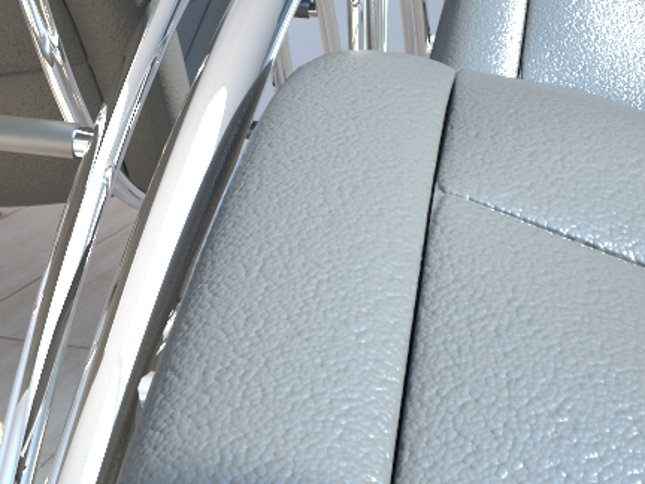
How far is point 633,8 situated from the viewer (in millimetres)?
1302

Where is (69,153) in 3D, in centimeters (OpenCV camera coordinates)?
(-21, -8, 113)

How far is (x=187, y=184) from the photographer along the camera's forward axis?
22.4 inches

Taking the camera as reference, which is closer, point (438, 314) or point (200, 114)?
point (438, 314)

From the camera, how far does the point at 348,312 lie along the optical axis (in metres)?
0.40

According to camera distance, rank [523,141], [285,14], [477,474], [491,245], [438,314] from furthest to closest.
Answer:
[285,14] > [523,141] > [491,245] > [438,314] > [477,474]

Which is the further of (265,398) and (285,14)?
(285,14)

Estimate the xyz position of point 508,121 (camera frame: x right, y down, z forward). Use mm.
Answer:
(76, -49, 538)

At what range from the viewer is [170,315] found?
0.53 meters

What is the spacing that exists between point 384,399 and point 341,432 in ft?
0.07

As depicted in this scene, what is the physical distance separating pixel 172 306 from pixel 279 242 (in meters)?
0.11

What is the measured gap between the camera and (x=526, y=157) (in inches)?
20.0

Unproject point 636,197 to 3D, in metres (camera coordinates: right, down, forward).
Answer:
(0.12, -0.02, 0.49)

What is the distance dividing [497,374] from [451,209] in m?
0.09

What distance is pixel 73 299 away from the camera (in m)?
1.05

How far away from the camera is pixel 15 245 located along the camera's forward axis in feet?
8.29

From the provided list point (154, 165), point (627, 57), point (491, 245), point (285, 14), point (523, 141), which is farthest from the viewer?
point (154, 165)

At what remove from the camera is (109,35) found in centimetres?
130

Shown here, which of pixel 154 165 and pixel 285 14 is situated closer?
pixel 285 14

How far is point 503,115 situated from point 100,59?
2.82 ft

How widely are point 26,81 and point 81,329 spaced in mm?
714

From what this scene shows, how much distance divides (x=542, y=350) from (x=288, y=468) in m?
0.09

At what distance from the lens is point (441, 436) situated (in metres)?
0.37
